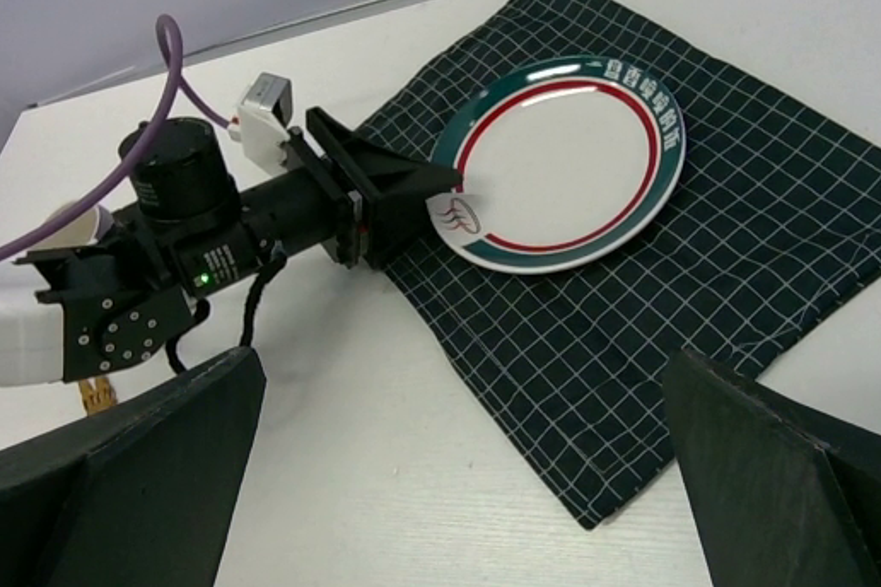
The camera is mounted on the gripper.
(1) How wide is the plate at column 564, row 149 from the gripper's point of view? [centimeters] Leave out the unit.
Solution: 19.7
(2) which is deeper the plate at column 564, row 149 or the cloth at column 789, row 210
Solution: plate
